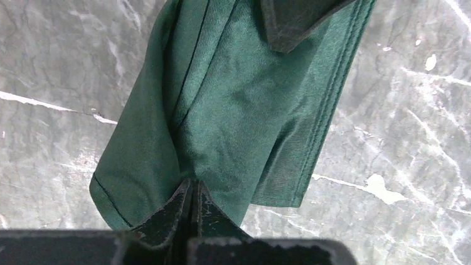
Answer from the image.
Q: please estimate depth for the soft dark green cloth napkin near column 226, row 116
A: 15.5 cm
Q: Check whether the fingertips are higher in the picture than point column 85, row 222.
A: yes
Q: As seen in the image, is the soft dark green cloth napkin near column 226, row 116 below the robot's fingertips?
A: no
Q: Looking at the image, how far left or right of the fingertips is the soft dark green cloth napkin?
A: right by 1.7 cm
